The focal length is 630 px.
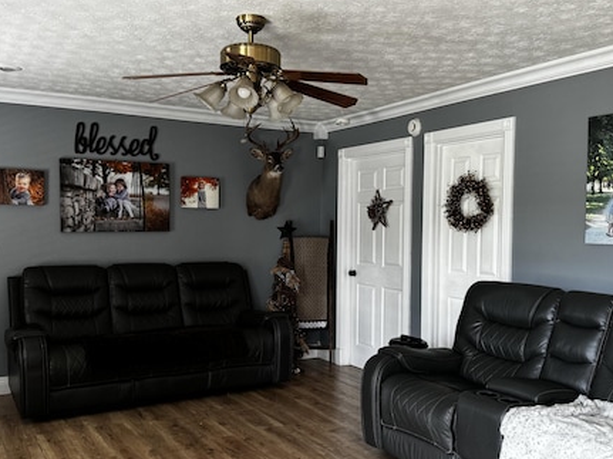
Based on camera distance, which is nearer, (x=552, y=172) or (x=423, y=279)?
(x=552, y=172)

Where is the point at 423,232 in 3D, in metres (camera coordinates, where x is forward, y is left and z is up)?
(5.41, -1.00, -0.03)

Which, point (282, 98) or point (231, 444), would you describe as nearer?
point (282, 98)

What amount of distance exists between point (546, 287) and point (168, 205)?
11.5 ft

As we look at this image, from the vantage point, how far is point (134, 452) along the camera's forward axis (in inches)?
155

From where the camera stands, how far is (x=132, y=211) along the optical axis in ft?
19.0

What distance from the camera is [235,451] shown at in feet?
13.0

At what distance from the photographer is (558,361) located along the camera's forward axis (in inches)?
142

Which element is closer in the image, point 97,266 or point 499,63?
point 499,63

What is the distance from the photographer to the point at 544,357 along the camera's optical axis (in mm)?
3681

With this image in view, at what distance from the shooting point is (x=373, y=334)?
6103mm

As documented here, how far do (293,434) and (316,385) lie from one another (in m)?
1.28

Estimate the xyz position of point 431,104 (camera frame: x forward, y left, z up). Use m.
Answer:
(5.30, -1.04, 1.04)

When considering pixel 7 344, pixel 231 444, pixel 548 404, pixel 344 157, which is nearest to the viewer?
pixel 548 404

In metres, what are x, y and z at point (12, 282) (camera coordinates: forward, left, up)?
(5.12, 2.40, -0.43)

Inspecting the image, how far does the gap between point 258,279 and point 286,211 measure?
0.78 meters

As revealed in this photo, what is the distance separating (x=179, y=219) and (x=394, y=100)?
90.3 inches

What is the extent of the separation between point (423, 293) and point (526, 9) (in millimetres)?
2764

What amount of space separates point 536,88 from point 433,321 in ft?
6.71

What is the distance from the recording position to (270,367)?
5.36 meters

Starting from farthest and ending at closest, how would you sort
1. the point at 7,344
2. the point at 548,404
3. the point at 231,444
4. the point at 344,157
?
1. the point at 344,157
2. the point at 7,344
3. the point at 231,444
4. the point at 548,404

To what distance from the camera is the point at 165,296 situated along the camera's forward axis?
18.2 ft

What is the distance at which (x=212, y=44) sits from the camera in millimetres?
3814
